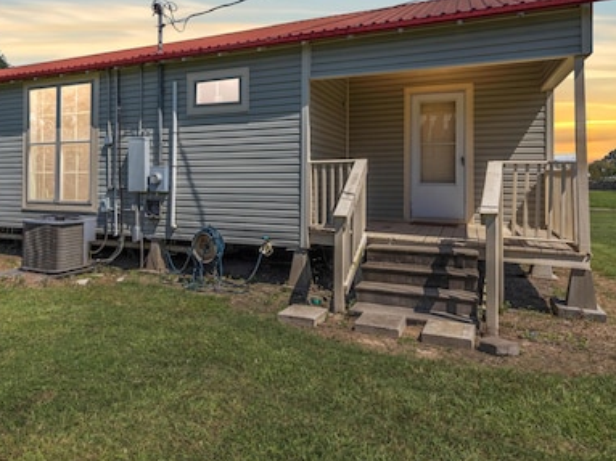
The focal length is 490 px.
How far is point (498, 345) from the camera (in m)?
4.22
